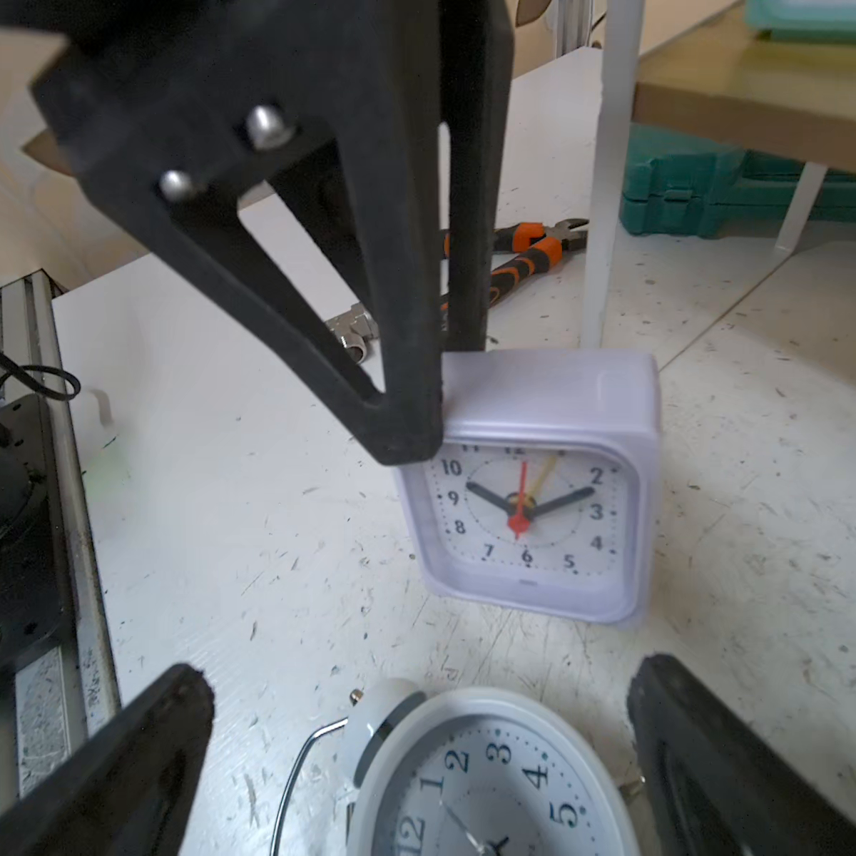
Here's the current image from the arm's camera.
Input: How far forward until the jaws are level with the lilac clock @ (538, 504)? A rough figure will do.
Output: 3 centimeters
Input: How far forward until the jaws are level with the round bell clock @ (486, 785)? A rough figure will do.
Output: 2 centimeters
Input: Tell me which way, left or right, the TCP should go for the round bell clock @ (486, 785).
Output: Right
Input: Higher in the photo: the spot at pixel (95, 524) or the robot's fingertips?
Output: The spot at pixel (95, 524)
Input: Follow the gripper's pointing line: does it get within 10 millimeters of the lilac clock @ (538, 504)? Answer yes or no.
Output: No
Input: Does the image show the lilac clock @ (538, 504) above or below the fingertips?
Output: Above
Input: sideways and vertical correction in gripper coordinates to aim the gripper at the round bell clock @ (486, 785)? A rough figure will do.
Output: 2 centimeters right and 7 centimeters down
